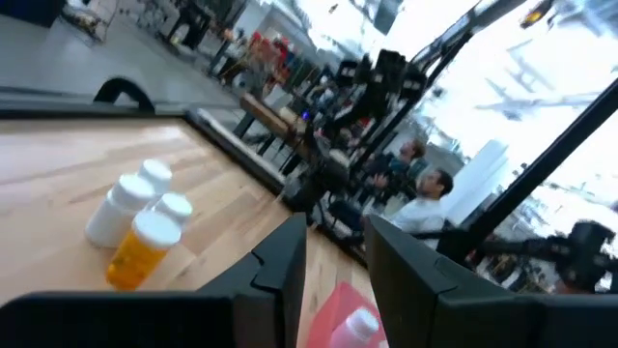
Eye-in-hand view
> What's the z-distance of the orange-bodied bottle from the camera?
11.2 in
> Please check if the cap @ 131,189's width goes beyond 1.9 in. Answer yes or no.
No
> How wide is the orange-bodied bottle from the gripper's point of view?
1.6 in
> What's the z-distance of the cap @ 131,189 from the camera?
12.2 in
